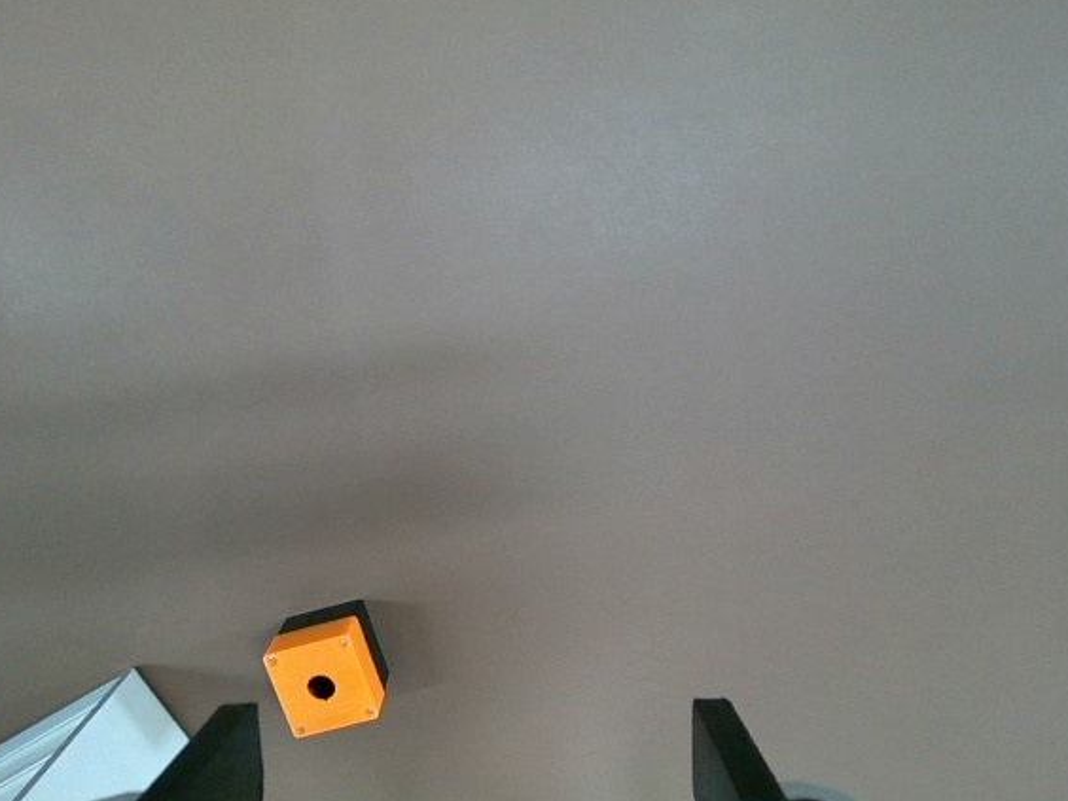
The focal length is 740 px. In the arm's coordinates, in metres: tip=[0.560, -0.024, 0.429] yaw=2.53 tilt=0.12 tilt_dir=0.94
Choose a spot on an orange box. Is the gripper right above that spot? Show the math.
Orange box: at (324, 663)
Where the gripper would land: (507, 393)
Offset right in the picture: about -0.147 m
Offset up in the picture: about -0.202 m
Picture right, in the arm's axes = (cos(yaw), sin(yaw)) = (cos(2.53), sin(2.53)) = (-0.819, 0.574)
Picture up, in the arm's axes = (-sin(yaw), cos(yaw)) = (-0.574, -0.819)
Move = offset right * picture right + offset up * picture up = -0.147 * (-0.819, 0.574) + (-0.202) * (-0.574, -0.819) = (0.236, 0.081) m
New position = tip + move = (0.560, -0.024) + (0.236, 0.081) = (0.796, 0.057) m
Length of the move = sqrt(0.236^2 + 0.081^2) = 0.250 m
Lined up (within 0.02 m)? 0.250 >= 0.02, so no
